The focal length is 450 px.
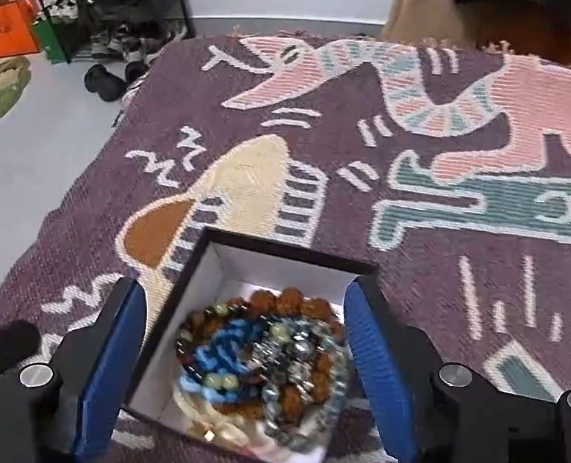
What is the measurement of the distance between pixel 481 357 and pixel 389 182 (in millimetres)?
151

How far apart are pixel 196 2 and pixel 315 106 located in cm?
164.7

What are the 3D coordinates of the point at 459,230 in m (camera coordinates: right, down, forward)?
(0.125, 0.001, 0.309)

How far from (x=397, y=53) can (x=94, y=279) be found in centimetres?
33.7

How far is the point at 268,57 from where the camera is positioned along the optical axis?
0.432 metres

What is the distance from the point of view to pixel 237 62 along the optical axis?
0.438 m

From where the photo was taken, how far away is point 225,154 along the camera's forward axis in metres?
0.375

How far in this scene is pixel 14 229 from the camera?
4.358 feet

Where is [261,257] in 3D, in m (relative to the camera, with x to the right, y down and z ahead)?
(-0.014, 0.015, 0.264)

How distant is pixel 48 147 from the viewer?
61.33 inches

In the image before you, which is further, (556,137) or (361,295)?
(556,137)

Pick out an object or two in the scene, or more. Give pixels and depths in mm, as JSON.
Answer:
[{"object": "black open box", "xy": [215, 256], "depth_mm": 272}, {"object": "patterned purple tablecloth", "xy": [494, 241], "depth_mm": 299}]

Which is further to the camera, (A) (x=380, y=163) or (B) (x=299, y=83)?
(B) (x=299, y=83)

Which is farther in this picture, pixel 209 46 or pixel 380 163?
pixel 209 46

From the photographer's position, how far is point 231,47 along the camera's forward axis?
442 millimetres

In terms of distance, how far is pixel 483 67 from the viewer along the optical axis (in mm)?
377

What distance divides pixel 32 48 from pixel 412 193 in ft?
7.905

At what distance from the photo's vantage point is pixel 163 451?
239 millimetres
